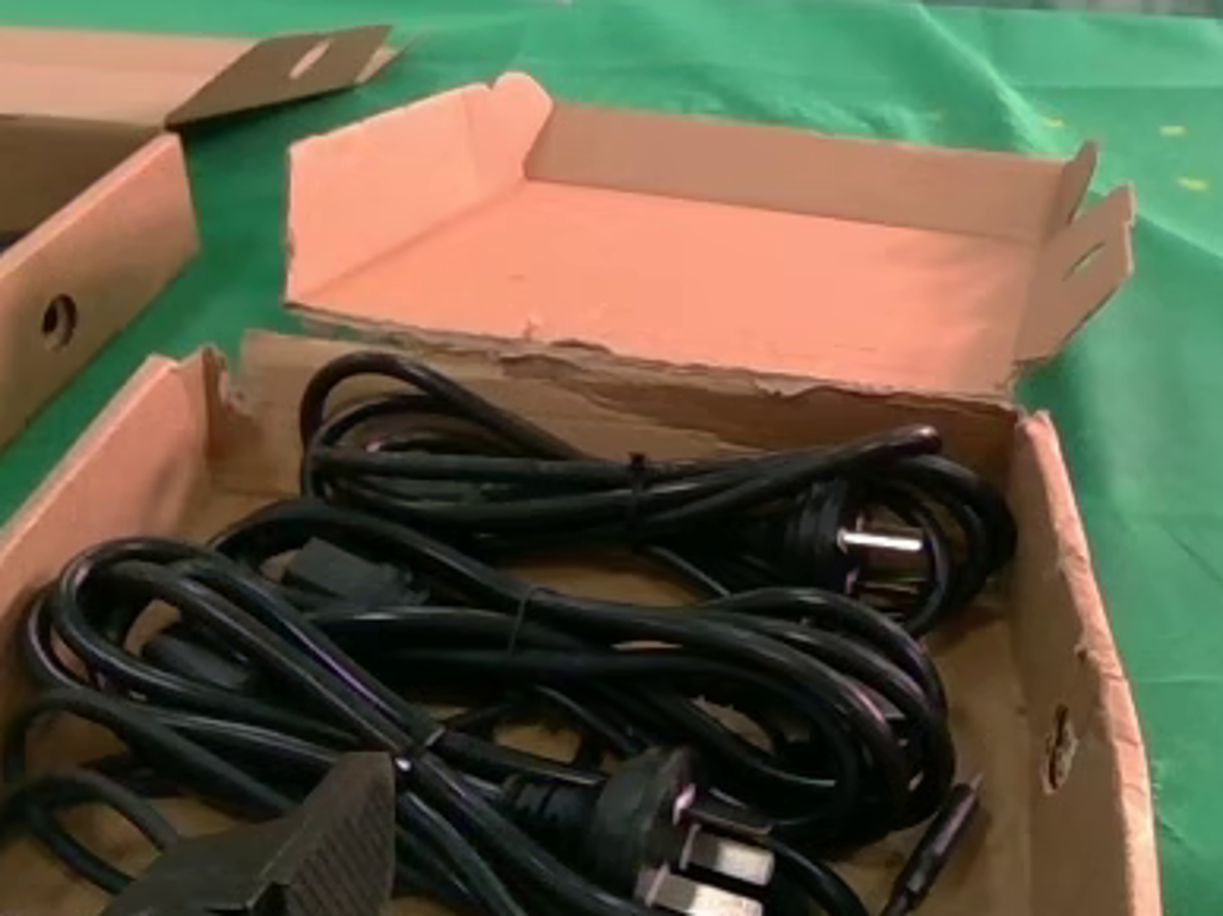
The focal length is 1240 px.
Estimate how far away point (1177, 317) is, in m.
0.441
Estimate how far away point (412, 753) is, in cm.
24.8
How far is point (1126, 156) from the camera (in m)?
0.552
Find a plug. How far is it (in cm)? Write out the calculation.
Pixel: (627, 829)
Endpoints: (513, 780), (773, 859)
Span in the image = sqrt((773 - 513)**2 + (859 - 780)**2) = 272 px
Real span ~ 5.5 cm
Distance = focal length * real span / span in the image = 1240 * 5.5 / 272 = 25.1 cm
